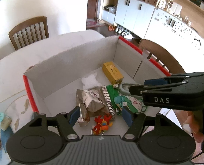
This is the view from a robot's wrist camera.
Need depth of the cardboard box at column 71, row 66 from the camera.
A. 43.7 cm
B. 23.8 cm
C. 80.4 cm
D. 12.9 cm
B.

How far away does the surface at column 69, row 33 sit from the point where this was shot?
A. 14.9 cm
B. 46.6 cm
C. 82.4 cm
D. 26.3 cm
B.

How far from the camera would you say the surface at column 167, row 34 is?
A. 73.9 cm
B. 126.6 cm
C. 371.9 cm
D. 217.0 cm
B.

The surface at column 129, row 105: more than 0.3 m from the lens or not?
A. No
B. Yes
A.

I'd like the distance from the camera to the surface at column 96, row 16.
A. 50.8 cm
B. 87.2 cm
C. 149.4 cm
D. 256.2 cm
D.

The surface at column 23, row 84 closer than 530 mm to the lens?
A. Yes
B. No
A.

